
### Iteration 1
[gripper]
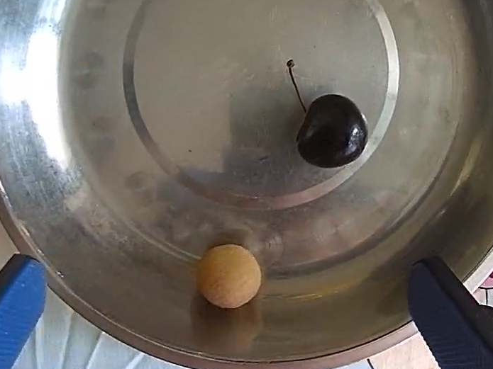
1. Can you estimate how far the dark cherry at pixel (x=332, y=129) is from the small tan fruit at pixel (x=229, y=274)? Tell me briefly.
About 2.7 in apart.

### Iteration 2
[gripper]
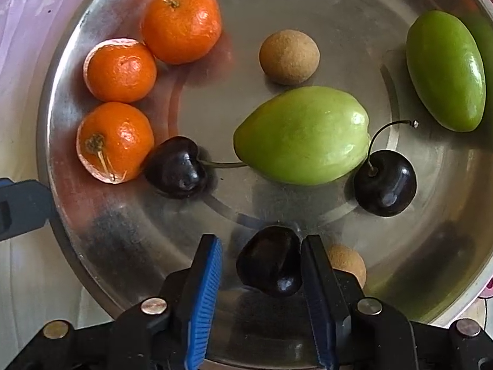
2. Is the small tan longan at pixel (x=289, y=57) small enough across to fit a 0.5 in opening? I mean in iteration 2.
no
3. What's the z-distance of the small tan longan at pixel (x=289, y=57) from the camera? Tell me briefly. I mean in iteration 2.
Looks like 5.7 in.
